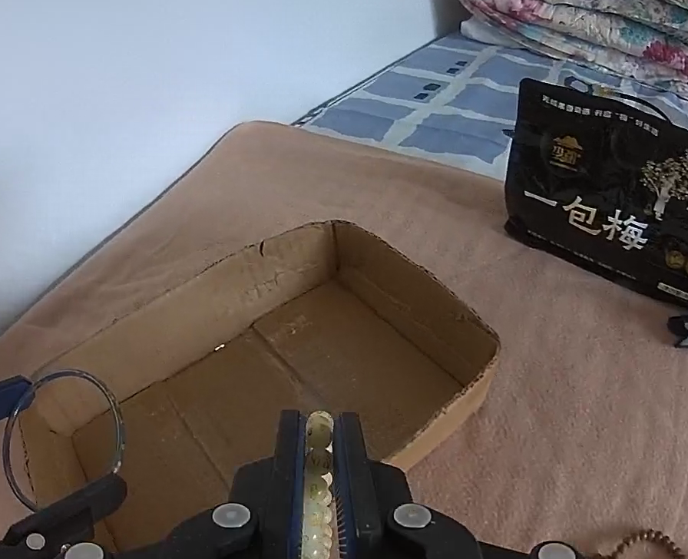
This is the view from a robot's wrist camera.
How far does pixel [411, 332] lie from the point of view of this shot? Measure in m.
0.329m.
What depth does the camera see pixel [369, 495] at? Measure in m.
0.082m.
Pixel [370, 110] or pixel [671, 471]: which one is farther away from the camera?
Pixel [370, 110].
